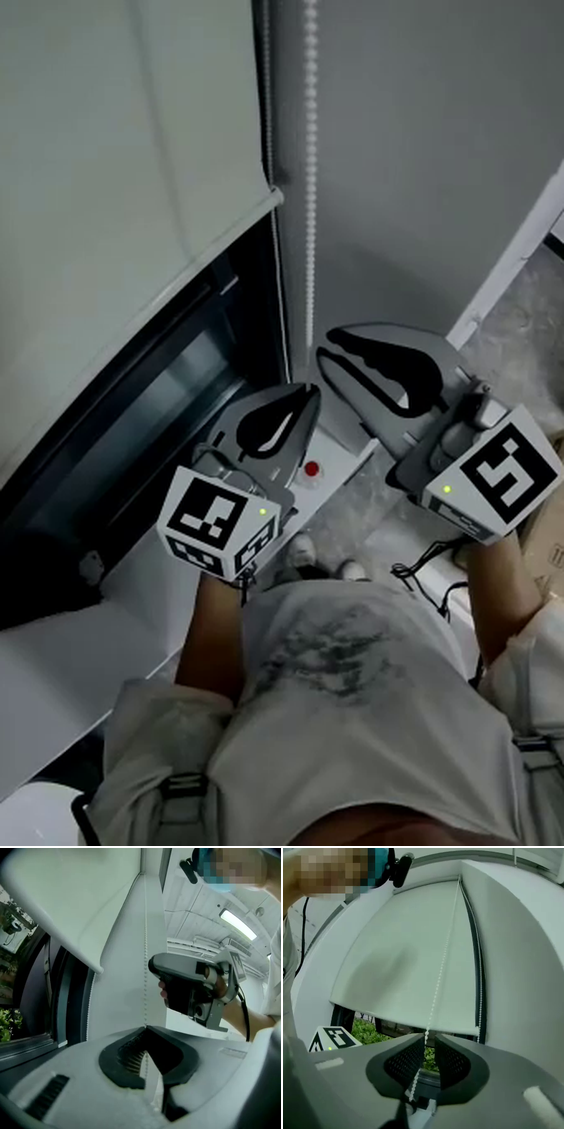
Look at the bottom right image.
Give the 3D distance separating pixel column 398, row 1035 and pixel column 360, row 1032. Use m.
0.453 meters
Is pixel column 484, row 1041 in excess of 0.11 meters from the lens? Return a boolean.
True
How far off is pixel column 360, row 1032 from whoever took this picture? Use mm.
775 millimeters
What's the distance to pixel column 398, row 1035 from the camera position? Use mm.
646 millimeters
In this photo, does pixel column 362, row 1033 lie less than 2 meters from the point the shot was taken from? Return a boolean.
True
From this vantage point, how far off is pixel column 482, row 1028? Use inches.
8.4 inches
